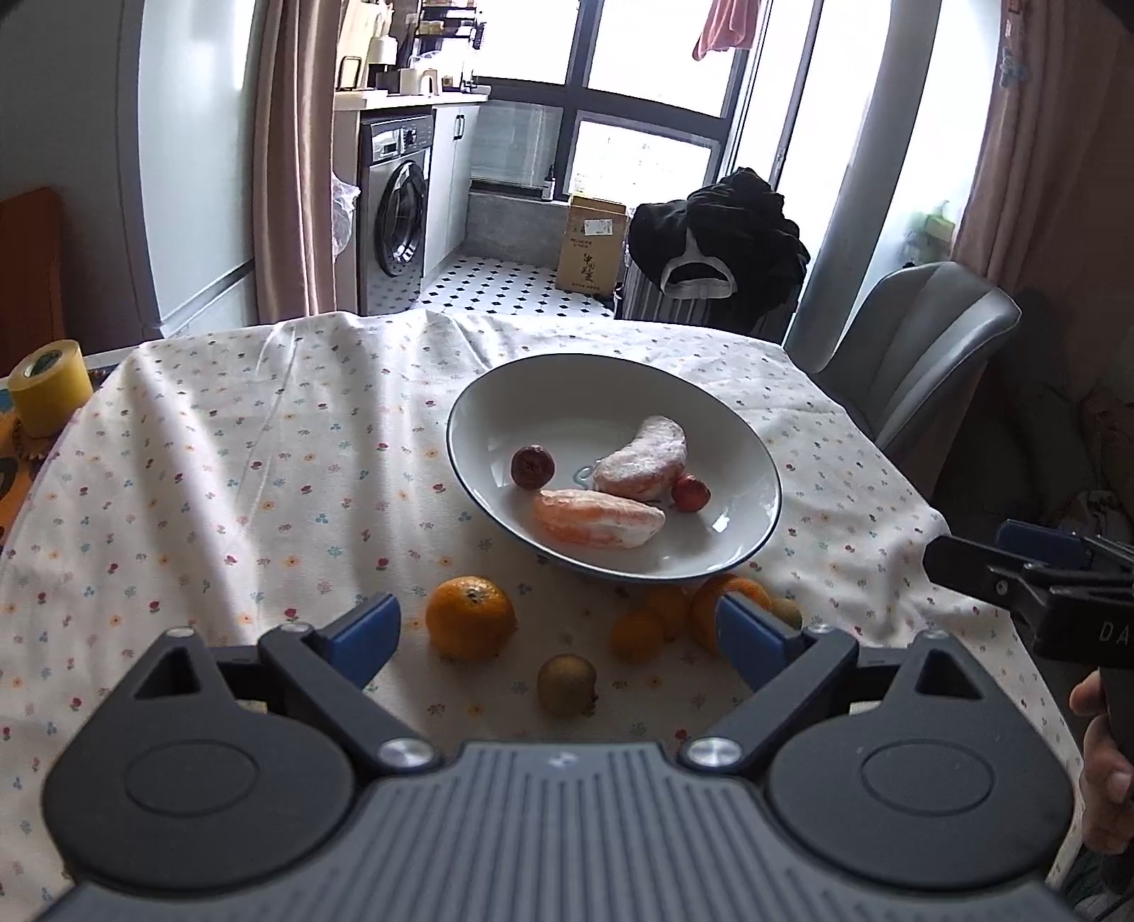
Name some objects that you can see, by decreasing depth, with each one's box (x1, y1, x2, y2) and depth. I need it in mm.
cardboard box: [556, 195, 628, 295]; 2384 mm
washing machine: [357, 113, 433, 316]; 1428 mm
black jacket: [628, 168, 810, 333]; 1084 mm
pink curtain: [252, 0, 342, 323]; 1030 mm
gray chair: [812, 262, 1021, 465]; 963 mm
white bowl: [447, 354, 782, 582]; 378 mm
peeled orange segment: [592, 416, 687, 501]; 321 mm
red grape: [670, 473, 711, 513]; 316 mm
red grape: [510, 445, 555, 490]; 308 mm
peeled orange segment: [533, 489, 666, 549]; 282 mm
orange fruit: [644, 585, 690, 641]; 254 mm
orange fruit: [689, 574, 772, 655]; 248 mm
orange fruit: [609, 609, 665, 665]; 240 mm
orange fruit: [425, 576, 517, 661]; 219 mm

